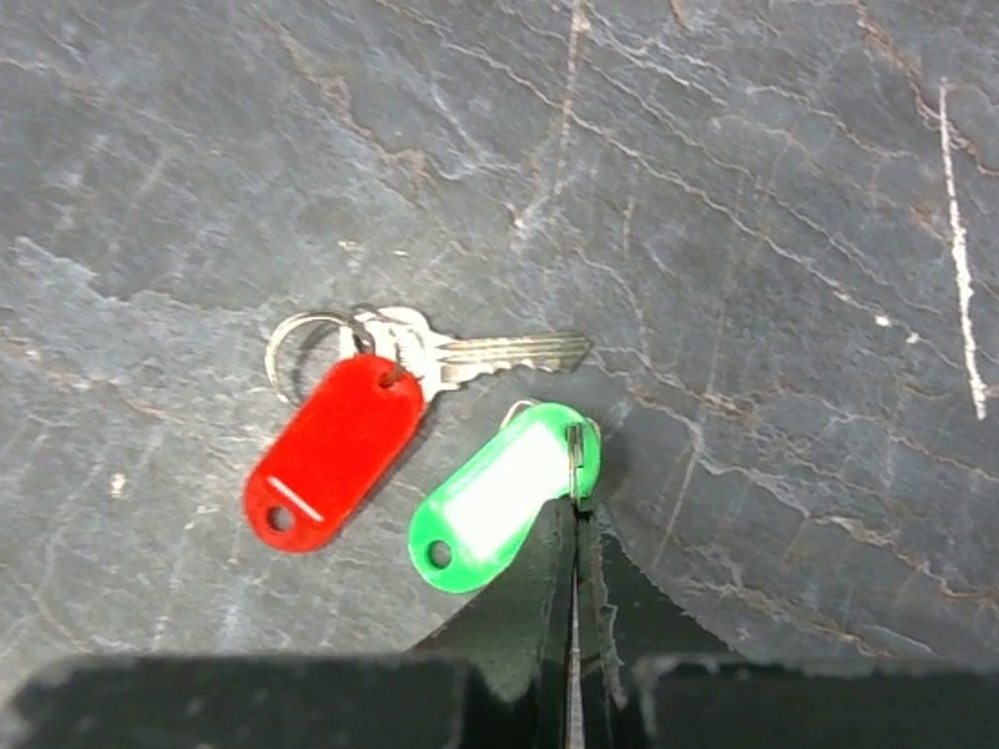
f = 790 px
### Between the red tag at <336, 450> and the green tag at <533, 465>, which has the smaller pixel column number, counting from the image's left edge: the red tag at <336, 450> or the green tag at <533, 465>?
the red tag

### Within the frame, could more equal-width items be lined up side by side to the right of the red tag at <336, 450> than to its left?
yes

